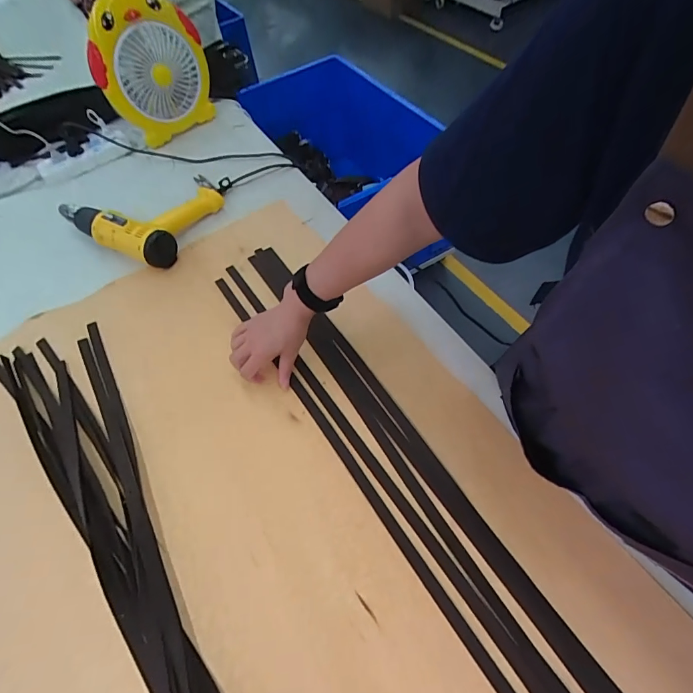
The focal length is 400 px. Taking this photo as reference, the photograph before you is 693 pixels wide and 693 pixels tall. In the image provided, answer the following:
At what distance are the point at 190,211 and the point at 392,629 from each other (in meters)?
0.763

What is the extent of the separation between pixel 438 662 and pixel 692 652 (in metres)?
0.244

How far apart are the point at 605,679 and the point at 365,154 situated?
1.694 meters

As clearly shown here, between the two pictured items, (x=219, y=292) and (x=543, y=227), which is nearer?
(x=543, y=227)

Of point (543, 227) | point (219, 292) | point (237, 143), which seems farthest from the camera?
point (237, 143)

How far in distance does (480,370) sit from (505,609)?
0.931ft

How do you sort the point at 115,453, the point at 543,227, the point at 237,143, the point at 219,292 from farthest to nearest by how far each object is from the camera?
1. the point at 237,143
2. the point at 219,292
3. the point at 115,453
4. the point at 543,227

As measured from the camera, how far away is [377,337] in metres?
0.617

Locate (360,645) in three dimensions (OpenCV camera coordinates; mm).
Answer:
(15, 316, 422)

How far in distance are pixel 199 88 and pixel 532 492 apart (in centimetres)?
108.2

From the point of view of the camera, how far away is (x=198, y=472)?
0.542 m

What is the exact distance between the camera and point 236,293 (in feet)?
2.288

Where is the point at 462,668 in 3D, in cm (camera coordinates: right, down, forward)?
(11.7, 32.6, 40.4)

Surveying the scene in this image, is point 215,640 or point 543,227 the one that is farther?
point 215,640

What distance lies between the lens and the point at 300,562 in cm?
47.2

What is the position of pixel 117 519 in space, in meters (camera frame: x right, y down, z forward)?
(-0.295, 0.222, 0.514)

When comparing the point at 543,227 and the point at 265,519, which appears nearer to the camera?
the point at 543,227

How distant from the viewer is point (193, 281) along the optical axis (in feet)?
2.374

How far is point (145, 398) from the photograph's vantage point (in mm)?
612

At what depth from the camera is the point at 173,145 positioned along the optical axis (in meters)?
0.919

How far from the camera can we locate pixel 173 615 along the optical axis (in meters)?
0.451

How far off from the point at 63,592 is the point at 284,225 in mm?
633

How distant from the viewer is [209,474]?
0.540 meters
